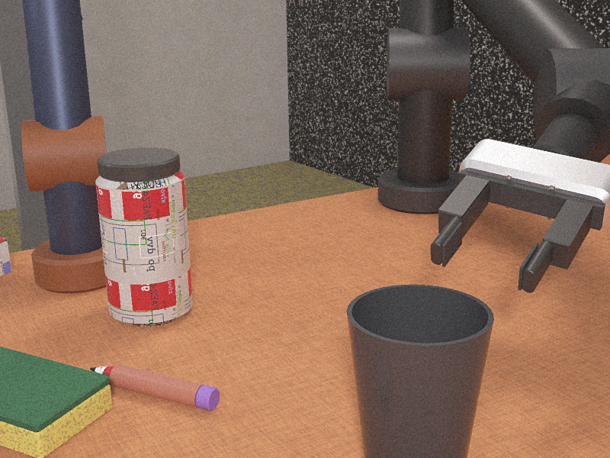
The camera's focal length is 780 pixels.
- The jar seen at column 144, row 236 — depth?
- Approx. 66.1 cm.
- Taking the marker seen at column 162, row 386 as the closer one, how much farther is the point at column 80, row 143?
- Approx. 17.0 cm.
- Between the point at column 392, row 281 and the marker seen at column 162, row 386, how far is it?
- Approx. 29.9 cm.
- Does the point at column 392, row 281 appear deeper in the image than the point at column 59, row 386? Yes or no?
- Yes.
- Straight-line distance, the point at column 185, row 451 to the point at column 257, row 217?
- Approx. 51.0 cm.
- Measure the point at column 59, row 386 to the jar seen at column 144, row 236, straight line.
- Approx. 16.2 cm.
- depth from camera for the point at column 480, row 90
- Approx. 337.8 cm.
